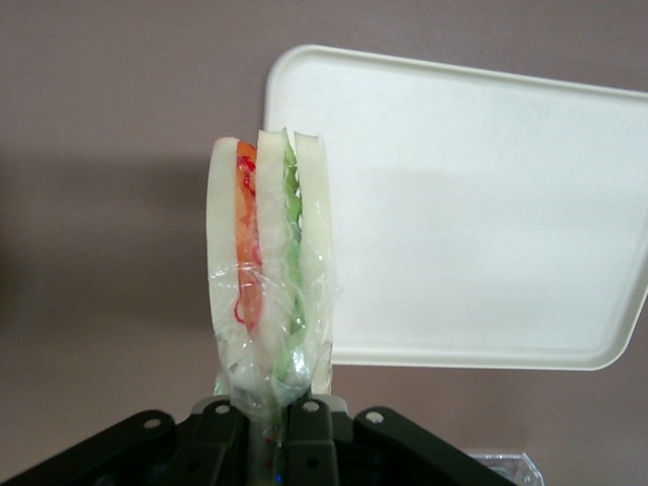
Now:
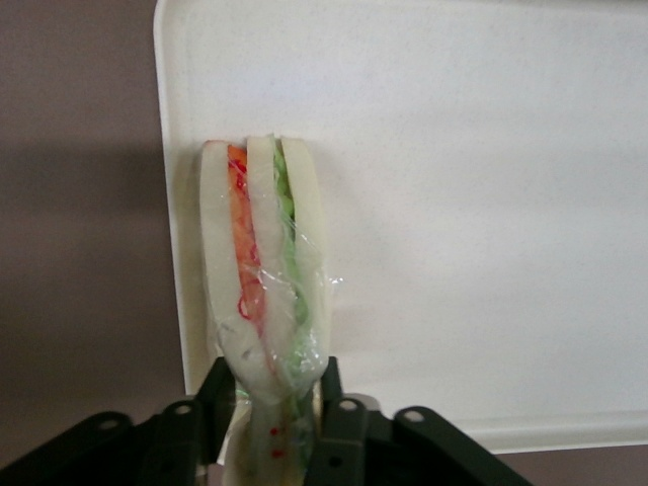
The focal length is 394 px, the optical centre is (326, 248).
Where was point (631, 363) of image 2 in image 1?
[541, 312]
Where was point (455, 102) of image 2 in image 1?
[436, 137]
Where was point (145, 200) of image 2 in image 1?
hidden
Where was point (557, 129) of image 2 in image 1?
[496, 157]
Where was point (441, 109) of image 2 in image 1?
[428, 141]
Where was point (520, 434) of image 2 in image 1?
[468, 356]
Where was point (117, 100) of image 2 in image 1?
[244, 122]
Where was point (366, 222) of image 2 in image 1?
[379, 204]
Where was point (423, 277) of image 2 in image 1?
[411, 242]
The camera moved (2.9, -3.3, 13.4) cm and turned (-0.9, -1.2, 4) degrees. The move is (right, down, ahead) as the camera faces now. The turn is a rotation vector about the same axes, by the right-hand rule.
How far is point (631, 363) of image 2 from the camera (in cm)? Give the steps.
In image 1: (541, 312)
Lens distortion: small
With the camera's turn undone = (541, 312) rotated by (0.9, 1.2, -4) degrees = (555, 291)
Shift in x = 555 − 631 = -76 px
Pixels from centre = 555 − 326 = 229 px
Depth = (focal length × move right − pixels from centre × move ahead) / shift = (394 × 2.9 − 229 × 13.4) / (-76) = (1142.6 − 3068.6) / (-76) = -1926 / (-76) = 25.3 cm
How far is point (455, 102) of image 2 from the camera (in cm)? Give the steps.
In image 1: (436, 137)
Lens distortion: small
With the camera's turn undone = (436, 137) rotated by (0.9, 1.2, -4) degrees = (437, 122)
Shift in y = 122 − 102 = 20 px
Pixels from centre = 122 − 248 = -126 px
Depth = (focal length × move down − pixels from centre × move ahead) / shift = (394 × (-3.3) − (-126) × 13.4) / 20 = (-1300.2 − (-1688.4)) / 20 = 388.2 / 20 = 19.4 cm
